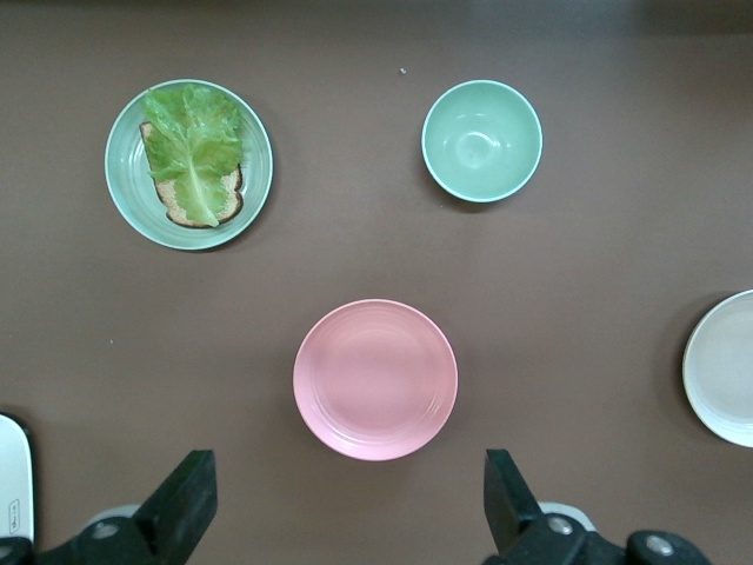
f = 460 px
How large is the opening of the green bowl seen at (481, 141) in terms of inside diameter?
5.0 inches
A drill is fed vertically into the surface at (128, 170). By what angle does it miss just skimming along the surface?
74 degrees
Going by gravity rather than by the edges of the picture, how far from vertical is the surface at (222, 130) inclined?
72 degrees
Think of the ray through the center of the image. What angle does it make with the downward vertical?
3 degrees
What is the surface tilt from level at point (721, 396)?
4 degrees
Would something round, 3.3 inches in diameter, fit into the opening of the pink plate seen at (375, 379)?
Yes
